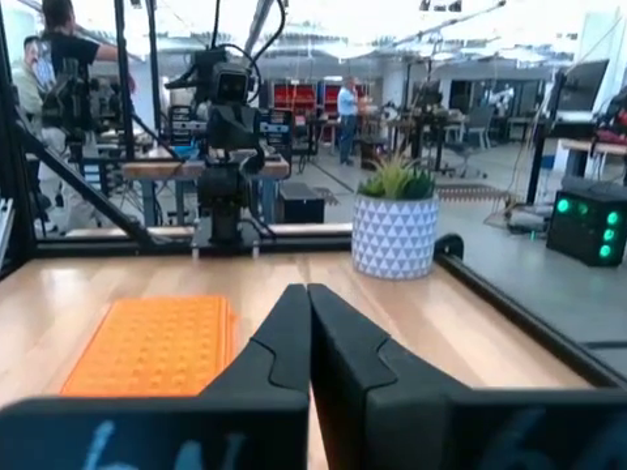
Seen from the camera, the box at x=154, y=342 lies at a depth of 0.4m.
The estimated depth of the point at x=547, y=243 from the camera is 3.7m.
From the viewpoint of this photo, the point at x=295, y=217 is 2.4m away.
Seen from the camera, the point at x=425, y=112 lies further off than the point at x=537, y=286 by about 2.0m.
The camera sees the point at x=291, y=240 at a depth of 0.8m.
Of the point at x=388, y=114 and the point at x=564, y=199, the one farther from the camera is the point at x=388, y=114.
The distance separating the point at x=388, y=114 and the box at x=154, y=342 is roughly 4.8m.
The distance separating the point at x=537, y=286 and the point at x=564, y=199 is roughly 1.0m.
